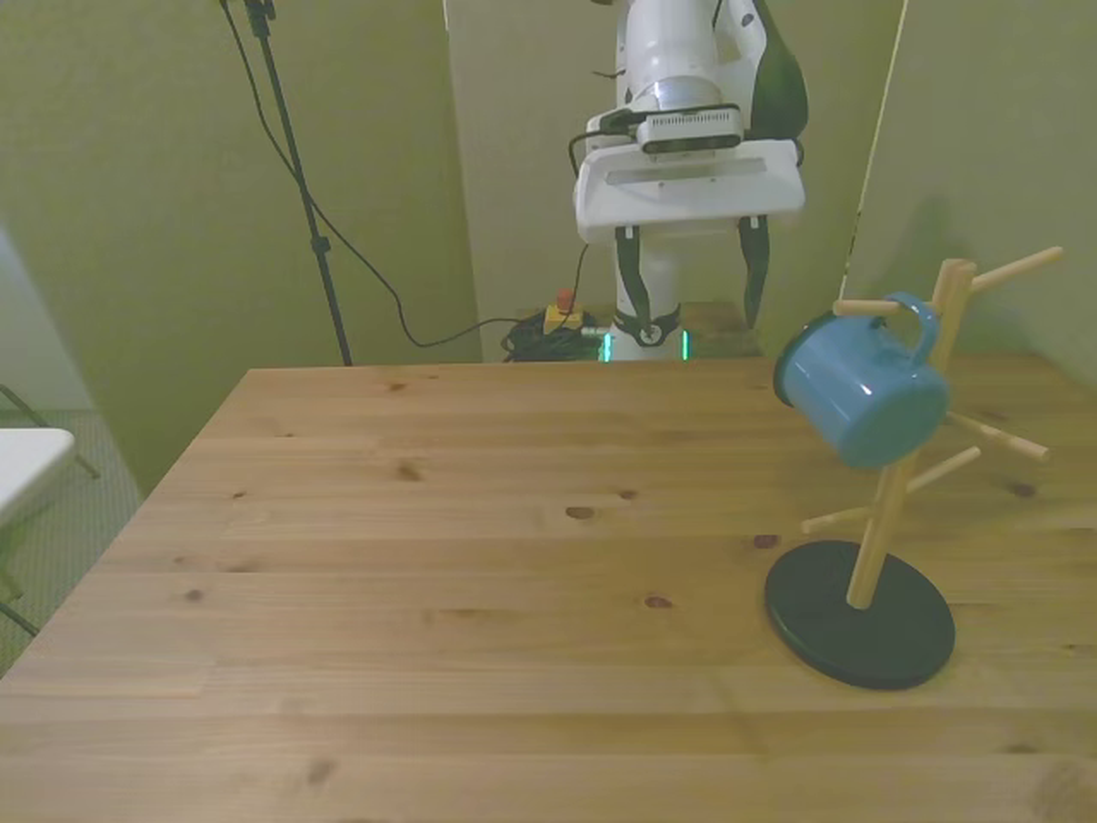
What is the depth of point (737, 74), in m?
0.676
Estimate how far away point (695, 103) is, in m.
0.582
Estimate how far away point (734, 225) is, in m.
0.607
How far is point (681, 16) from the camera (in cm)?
60.8
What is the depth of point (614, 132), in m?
0.596
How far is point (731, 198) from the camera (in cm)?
58.2
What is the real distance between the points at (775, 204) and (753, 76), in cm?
18.1
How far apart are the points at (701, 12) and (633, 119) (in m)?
0.126
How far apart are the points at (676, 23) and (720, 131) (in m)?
0.107
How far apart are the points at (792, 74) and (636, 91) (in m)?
0.170
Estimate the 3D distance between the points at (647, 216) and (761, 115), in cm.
19.4
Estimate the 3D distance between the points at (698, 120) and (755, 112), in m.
0.122
